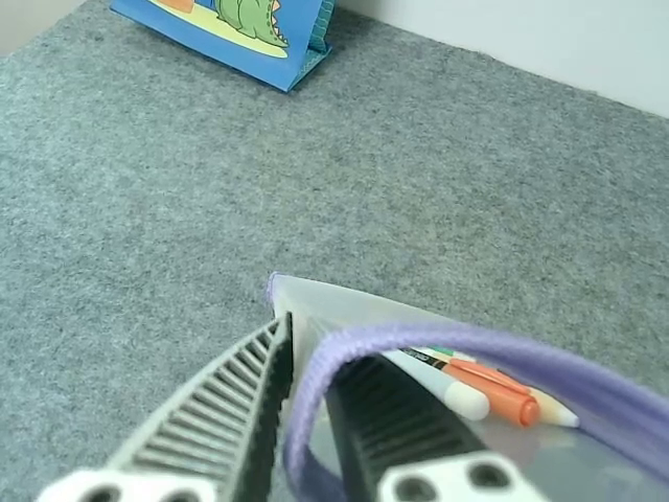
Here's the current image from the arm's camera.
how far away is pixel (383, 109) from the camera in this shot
407 millimetres from the camera.

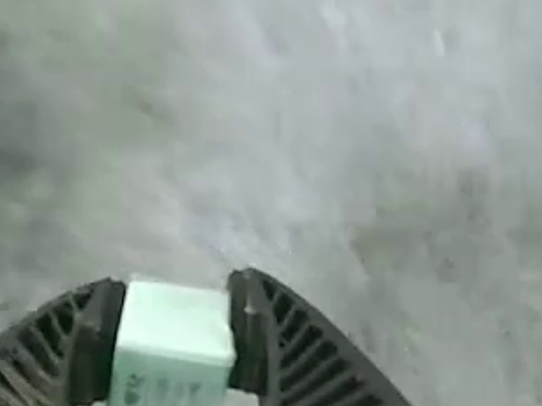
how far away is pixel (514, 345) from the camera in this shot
218 millimetres from the camera.

